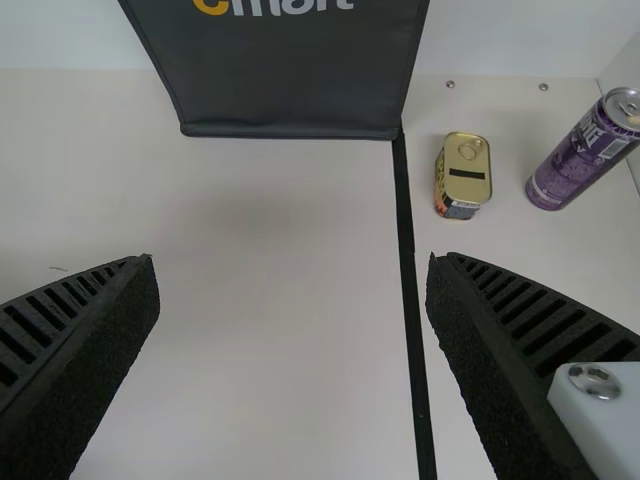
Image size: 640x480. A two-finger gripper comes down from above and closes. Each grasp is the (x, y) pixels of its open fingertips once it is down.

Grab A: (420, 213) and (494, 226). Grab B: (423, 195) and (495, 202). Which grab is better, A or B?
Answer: B

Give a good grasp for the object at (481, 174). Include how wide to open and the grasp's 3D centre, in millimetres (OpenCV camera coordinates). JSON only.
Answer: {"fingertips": [[423, 177], [494, 185]], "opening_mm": 89, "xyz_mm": [173, -73, 492]}

